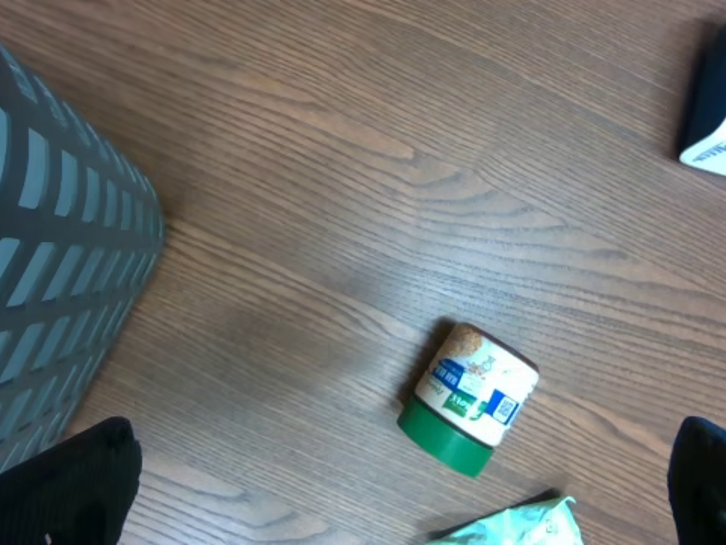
the grey basket seen at x=29, y=239 L/R = left
distance from camera to the grey basket seen at x=29, y=239 = 6.2 inches
tool-frame up/down offset to the grey basket seen at x=29, y=239 = 0.5 inches up
